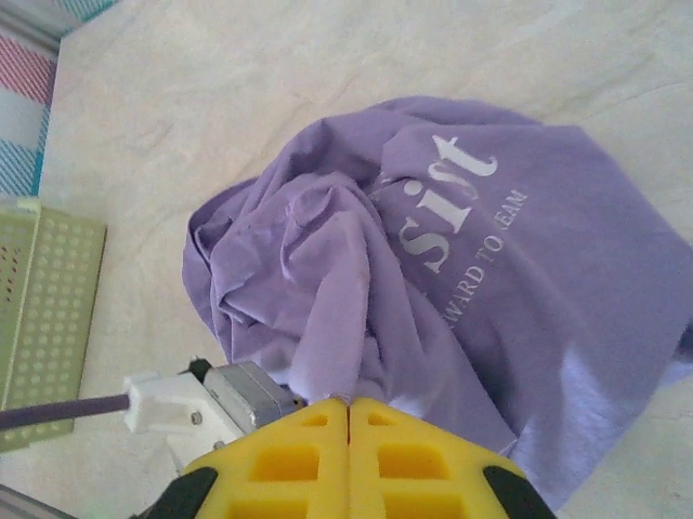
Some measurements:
[request] Does the point at (589, 399) fall at a range of less than 0.08 meters from the camera? (Y/N)
[reply] N.
[request] How much distance separates the camera from the point at (244, 382)? (in meters) Roughly is fine.
[reply] 0.19
[request] How far does the point at (633, 416) lie from the point of view of this shot? (in meters) Roughly is fine.
[reply] 0.20
[request] Using depth, how far is the point at (59, 51) from the point at (412, 424)? (in meters) Roughly is fine.
[reply] 0.93
